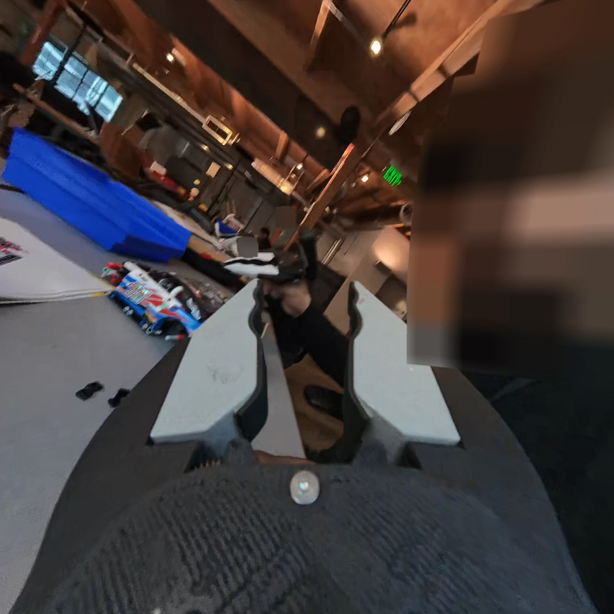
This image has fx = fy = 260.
[request] what's the gap in depth from the grey tabletop seen at x=50, y=349 to pixel x=331, y=139
a) 382.7 cm
b) 240.8 cm
[reply] a) 382.7 cm
[request] In this picture, how far from the camera is pixel x=111, y=29?
a) 287.1 cm
b) 477.8 cm
[reply] b) 477.8 cm
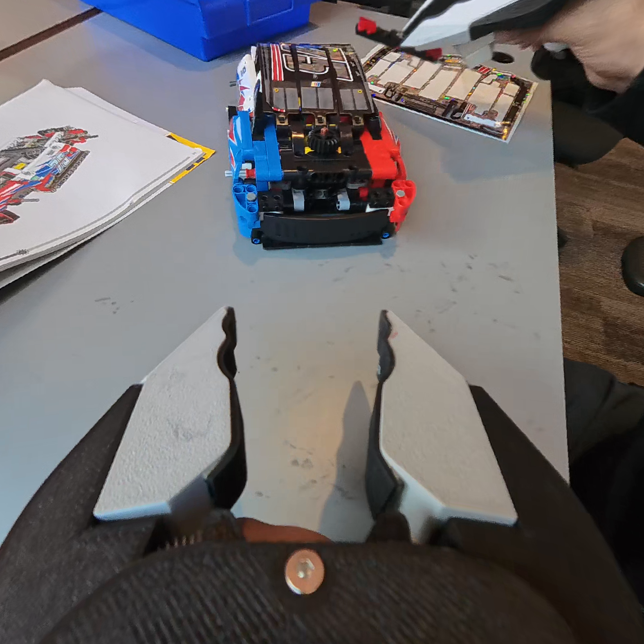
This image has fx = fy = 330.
[request] what's the gap in depth from the open instruction booklet seen at x=43, y=187 to the holographic sticker sheet seen at x=455, y=89
a) 15.3 cm
b) 7.2 cm
[reply] a) 15.3 cm
[request] In this picture, how far from the camera is the lego car seen at x=317, y=148?
a) 42.0 cm
b) 22.0 cm
c) 6.1 cm
d) 11.6 cm
[reply] b) 22.0 cm
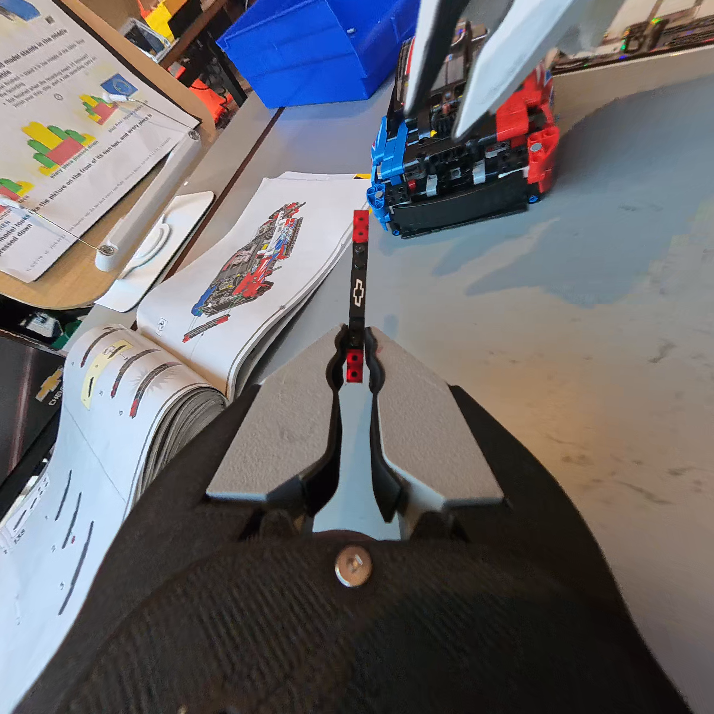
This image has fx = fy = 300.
[request] what's the gap in depth from the car model seen at x=463, y=174 to the bin seen at x=309, y=50
a) 15.7 cm
b) 8.3 cm
[reply] a) 15.7 cm
[request] In this picture, how far from the camera is the grey counter seen at x=579, y=347?
a) 8.5 cm
b) 4.7 cm
c) 15.3 cm
[reply] c) 15.3 cm
